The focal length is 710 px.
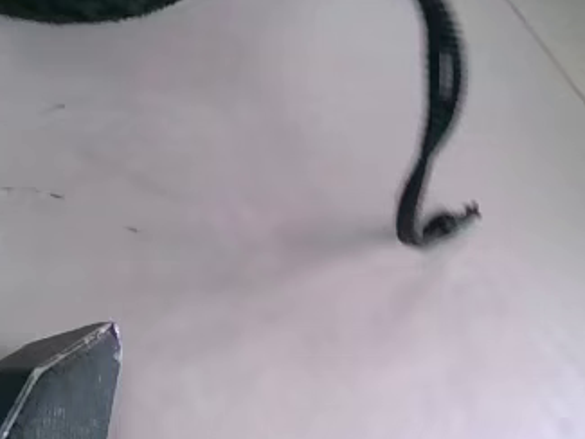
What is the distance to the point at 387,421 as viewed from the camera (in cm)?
12.4

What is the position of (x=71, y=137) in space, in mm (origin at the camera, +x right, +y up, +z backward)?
(-41, 15, -131)

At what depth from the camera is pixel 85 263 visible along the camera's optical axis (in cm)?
11.8

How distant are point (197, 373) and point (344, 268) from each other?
4.0 centimetres

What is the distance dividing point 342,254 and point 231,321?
3.0cm

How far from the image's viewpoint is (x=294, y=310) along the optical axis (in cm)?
13.0

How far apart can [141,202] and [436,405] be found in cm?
6.6

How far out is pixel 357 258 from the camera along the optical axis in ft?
0.470

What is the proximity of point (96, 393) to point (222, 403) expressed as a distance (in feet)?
0.093

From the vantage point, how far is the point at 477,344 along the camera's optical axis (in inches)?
5.59

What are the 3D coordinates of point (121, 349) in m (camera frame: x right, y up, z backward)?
(-0.027, -0.021, -0.111)

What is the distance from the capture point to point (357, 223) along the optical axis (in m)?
0.149

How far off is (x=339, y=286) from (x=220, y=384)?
0.034m

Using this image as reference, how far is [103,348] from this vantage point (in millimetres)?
93

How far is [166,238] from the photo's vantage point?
128 mm

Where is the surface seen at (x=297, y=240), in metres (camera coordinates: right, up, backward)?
(0.001, -0.004, -0.140)

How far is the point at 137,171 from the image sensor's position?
133mm

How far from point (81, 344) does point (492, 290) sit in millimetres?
96
